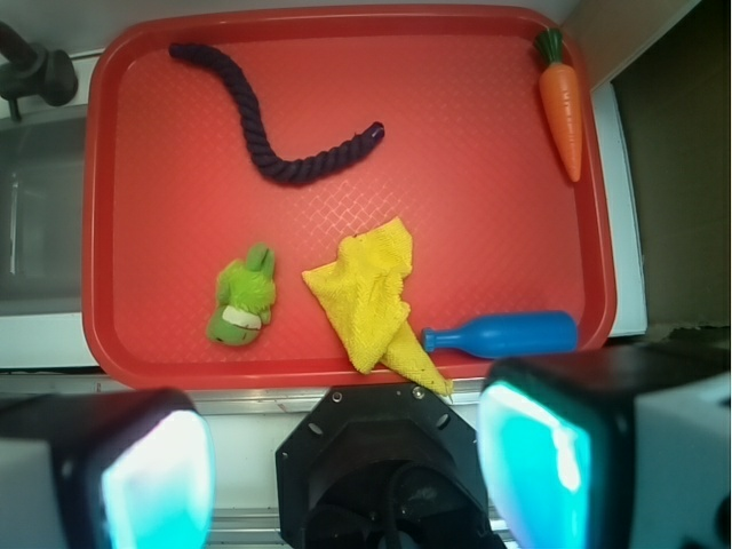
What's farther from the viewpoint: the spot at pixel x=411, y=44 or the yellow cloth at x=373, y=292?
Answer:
spot at pixel x=411, y=44
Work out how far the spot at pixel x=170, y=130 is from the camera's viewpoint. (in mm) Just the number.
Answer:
307
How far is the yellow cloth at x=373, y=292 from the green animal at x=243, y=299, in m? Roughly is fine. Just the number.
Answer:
0.09
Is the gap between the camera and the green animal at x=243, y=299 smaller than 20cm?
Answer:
No
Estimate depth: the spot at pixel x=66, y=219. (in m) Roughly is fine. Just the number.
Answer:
0.30
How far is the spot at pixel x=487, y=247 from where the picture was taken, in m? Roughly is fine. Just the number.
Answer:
0.30
